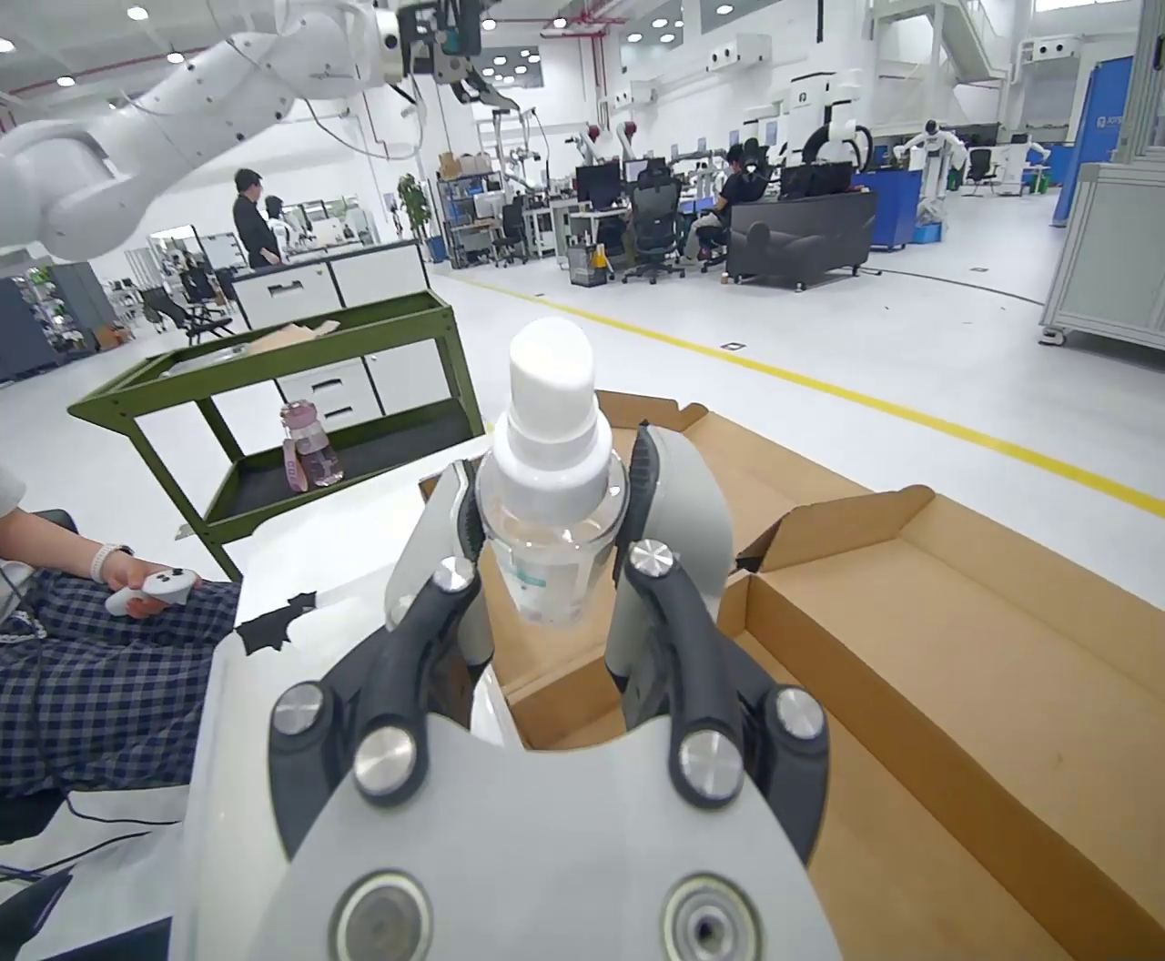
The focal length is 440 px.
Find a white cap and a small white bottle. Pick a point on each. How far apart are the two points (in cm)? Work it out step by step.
White cap: pixel (552, 441), depth ≈ 8.7 cm
Small white bottle: pixel (552, 481), depth ≈ 9.3 cm
Difference across the image ≈ 0.8 cm
Depth difference = 9.3 - 8.7 = 0.6 cm
Straight-line distance = √(difference across the image² + depth difference²) = √(0.8² + 0.6²) = 1.0 cm
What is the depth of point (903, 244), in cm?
397.6
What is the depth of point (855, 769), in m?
0.27
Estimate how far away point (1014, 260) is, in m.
3.47
